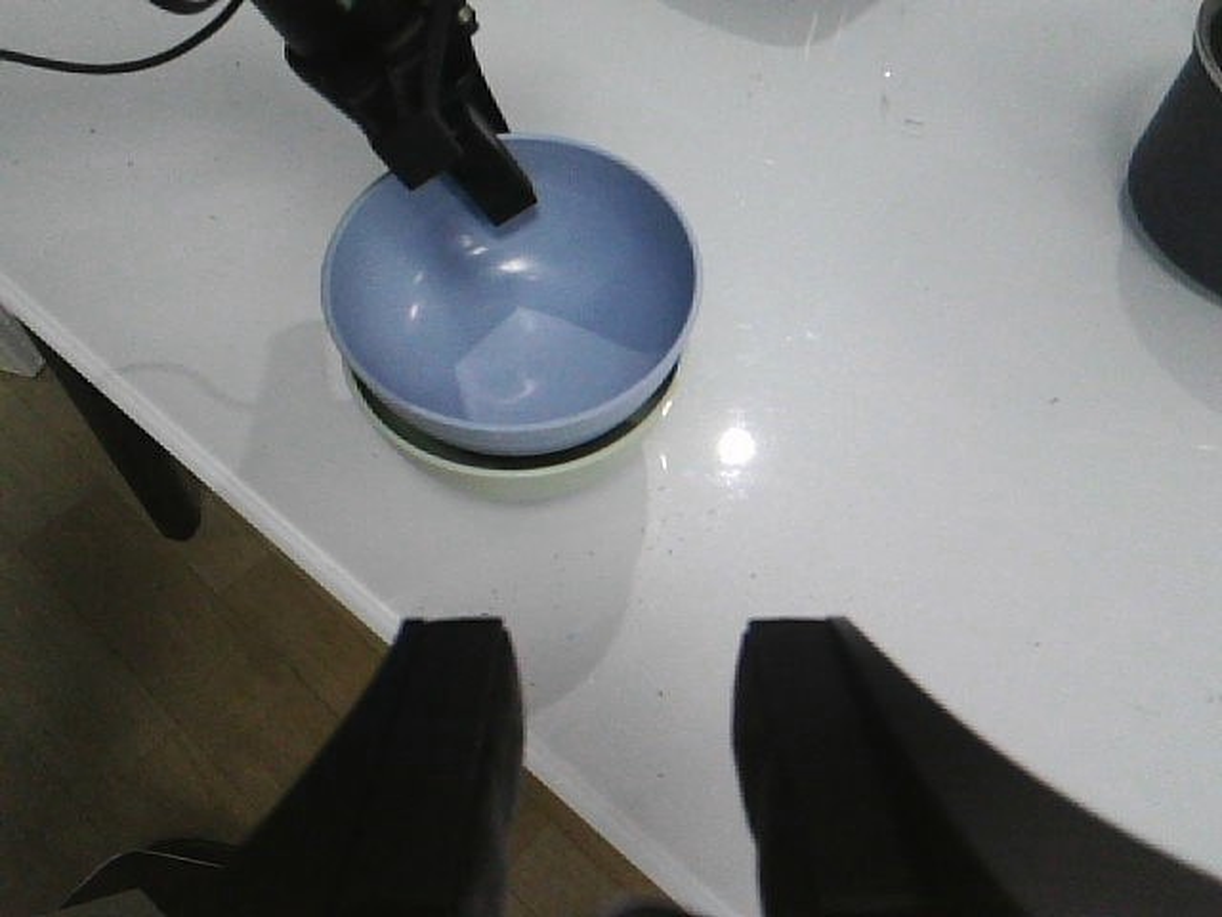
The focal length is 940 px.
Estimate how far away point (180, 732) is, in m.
1.085
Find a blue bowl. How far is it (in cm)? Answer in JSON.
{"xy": [516, 339], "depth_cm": 40.5}
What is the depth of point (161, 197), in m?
0.479
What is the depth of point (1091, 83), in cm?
55.9
